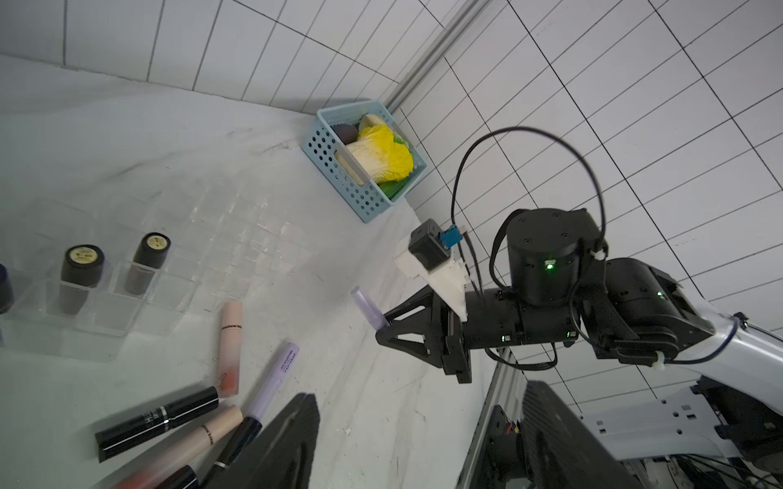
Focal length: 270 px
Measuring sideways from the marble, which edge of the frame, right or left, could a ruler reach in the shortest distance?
left
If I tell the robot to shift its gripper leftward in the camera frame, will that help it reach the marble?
yes
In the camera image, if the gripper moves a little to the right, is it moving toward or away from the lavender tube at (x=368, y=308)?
away from
